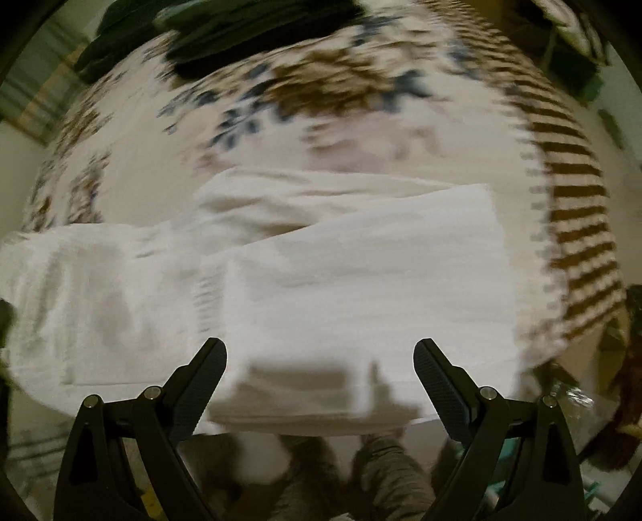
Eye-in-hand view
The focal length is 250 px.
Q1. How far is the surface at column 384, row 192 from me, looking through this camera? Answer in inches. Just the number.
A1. 7.9

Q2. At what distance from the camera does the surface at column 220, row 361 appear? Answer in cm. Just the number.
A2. 9.7

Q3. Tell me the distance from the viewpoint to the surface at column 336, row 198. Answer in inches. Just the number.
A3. 8.1

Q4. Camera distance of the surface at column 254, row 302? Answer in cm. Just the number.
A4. 20.3

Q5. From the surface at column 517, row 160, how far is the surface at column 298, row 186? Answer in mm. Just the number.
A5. 240

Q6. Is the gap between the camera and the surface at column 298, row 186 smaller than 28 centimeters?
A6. yes

